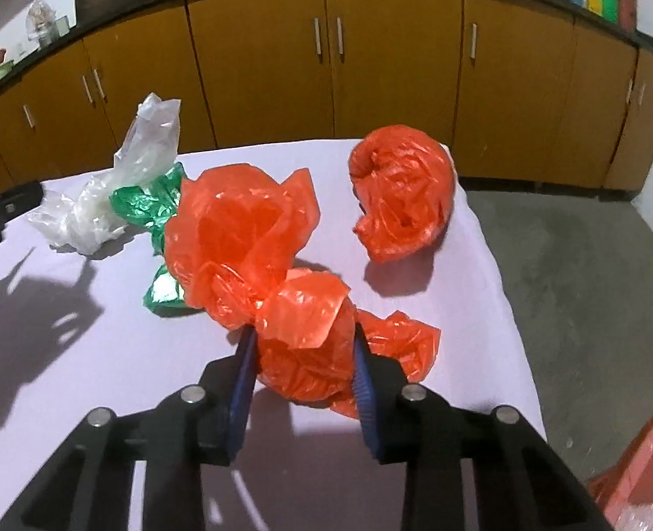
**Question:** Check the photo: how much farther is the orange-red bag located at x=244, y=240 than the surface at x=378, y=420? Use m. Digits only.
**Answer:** 0.037

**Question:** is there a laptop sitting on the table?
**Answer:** no, there isn't

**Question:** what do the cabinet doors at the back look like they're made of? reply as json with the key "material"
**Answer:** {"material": "wood"}

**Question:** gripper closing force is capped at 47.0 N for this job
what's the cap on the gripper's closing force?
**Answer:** 47.0 N

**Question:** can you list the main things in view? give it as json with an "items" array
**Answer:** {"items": ["orange-red plastic bags", "clear plastic bag", "shiny green wrapper", "table with a white cloth", "cabinets", "black gripper fingers"]}

